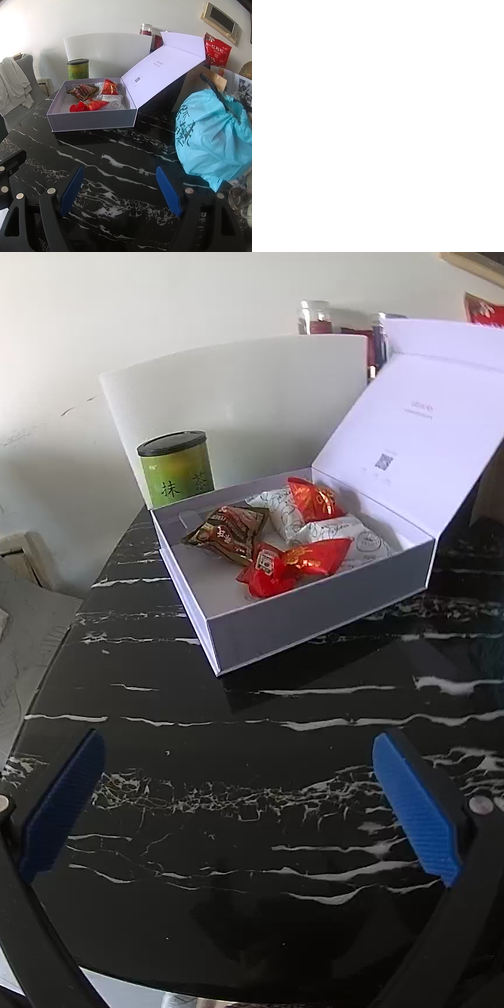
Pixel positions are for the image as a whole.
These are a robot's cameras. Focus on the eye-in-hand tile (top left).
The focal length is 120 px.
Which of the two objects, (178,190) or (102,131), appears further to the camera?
(102,131)

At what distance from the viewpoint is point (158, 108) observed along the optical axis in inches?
16.24

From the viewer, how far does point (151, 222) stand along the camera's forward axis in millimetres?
152

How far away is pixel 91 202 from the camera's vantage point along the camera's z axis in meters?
0.170

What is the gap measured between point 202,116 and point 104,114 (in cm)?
20.9

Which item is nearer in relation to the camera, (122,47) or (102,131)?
(102,131)

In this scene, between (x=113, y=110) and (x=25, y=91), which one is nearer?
(x=113, y=110)

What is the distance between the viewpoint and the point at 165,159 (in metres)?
0.256

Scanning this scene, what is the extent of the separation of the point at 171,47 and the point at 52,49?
829mm

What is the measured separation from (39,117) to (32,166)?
18.8 cm

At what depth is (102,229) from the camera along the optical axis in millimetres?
135

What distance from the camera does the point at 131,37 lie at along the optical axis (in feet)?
1.146

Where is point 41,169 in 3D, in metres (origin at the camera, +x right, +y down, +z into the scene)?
(-0.182, 0.090, 0.196)

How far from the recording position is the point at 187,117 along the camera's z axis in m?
0.207

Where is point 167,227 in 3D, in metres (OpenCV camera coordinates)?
(0.077, 0.177, 0.143)

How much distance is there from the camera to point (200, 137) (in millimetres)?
176

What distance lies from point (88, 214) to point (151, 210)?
110 millimetres
